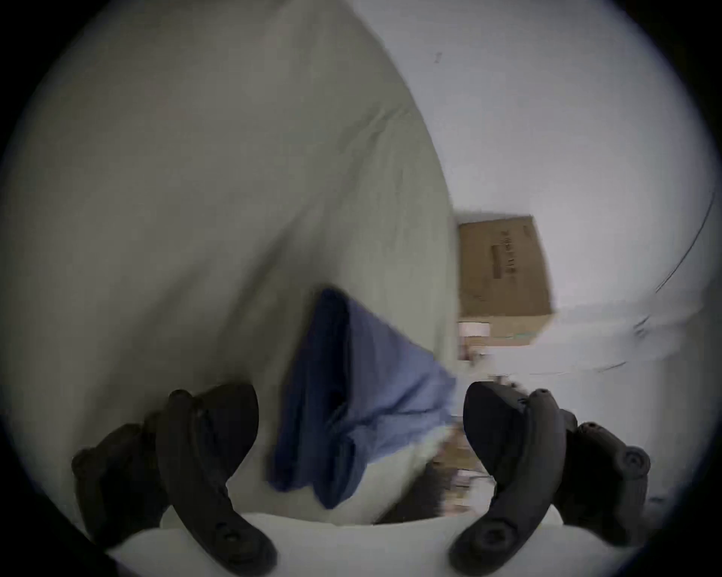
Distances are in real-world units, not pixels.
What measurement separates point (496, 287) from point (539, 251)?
1.121 feet

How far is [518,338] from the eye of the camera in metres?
1.015

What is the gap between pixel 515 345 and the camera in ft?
3.672

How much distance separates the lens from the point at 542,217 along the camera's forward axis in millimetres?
920

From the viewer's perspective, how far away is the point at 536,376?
7.581 ft

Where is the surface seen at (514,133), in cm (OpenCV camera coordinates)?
(65.2, -66.5, 59.3)

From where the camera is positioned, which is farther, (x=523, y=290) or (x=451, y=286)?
(x=523, y=290)

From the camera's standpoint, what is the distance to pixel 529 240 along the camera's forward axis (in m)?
0.912

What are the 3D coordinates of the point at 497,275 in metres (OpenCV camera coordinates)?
(0.678, -0.068, 0.930)

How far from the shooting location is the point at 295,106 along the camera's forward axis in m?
0.108

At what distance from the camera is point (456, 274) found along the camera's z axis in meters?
0.886

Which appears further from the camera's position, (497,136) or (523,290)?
(523,290)

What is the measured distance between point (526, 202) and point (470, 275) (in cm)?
55.2

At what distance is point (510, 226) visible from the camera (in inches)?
39.59

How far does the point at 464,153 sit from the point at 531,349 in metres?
3.155

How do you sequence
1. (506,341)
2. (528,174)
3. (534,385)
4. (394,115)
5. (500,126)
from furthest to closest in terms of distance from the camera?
1. (534,385)
2. (506,341)
3. (528,174)
4. (500,126)
5. (394,115)

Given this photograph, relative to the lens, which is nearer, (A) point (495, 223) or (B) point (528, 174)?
(B) point (528, 174)

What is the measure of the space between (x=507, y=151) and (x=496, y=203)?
0.334 meters

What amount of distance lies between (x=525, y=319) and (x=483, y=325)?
0.213 meters

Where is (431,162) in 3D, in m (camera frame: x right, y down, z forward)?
(0.222, -0.405, 0.579)

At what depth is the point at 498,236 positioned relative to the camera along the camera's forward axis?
1.023 m

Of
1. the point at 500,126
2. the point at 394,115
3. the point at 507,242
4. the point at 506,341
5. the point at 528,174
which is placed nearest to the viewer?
the point at 394,115

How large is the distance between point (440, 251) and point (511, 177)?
0.759m
